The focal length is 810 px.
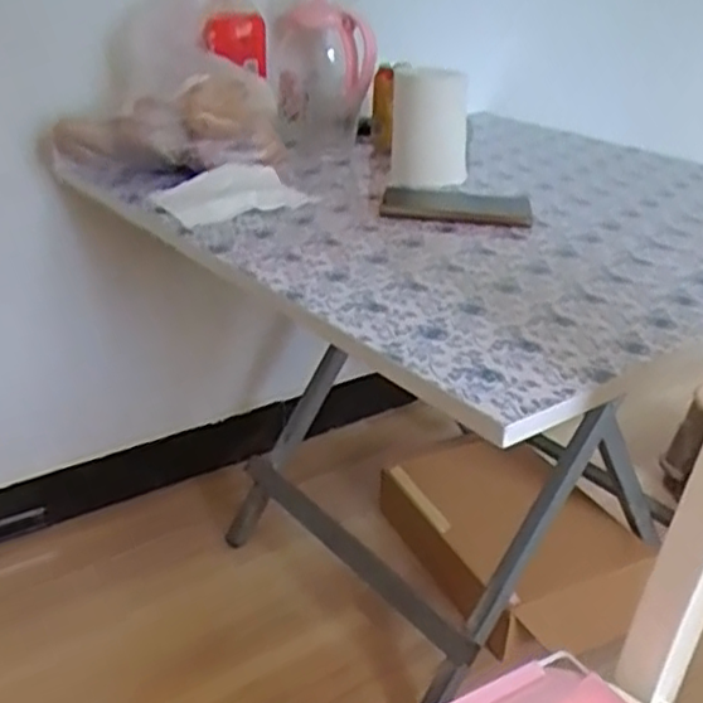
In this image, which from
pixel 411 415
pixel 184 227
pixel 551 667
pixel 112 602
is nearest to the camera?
pixel 551 667

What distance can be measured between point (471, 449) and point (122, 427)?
0.568 metres

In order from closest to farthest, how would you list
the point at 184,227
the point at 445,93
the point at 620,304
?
the point at 620,304, the point at 184,227, the point at 445,93

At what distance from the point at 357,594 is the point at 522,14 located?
1.172 meters

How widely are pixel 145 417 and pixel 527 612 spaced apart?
0.640 metres

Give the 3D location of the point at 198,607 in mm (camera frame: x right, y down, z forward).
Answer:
(-217, 363, 1147)

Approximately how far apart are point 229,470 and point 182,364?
327 millimetres

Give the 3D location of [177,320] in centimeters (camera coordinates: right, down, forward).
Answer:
(-23.6, -4.1, 110.6)

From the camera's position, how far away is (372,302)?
670 mm

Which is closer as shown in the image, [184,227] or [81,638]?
[184,227]

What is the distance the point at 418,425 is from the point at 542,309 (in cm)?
95.1

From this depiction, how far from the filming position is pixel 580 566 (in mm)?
1128

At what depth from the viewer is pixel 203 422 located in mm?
1367

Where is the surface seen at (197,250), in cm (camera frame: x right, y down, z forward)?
(-14.5, -9.5, 77.3)

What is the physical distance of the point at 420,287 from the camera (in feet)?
2.327

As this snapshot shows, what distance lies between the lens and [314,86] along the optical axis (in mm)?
1112

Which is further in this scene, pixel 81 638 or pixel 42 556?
pixel 42 556

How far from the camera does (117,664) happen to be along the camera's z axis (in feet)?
3.500

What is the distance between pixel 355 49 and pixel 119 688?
89.0 centimetres

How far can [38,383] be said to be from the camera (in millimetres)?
1061

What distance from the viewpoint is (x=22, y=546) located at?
123.4cm

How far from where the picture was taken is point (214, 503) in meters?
1.373
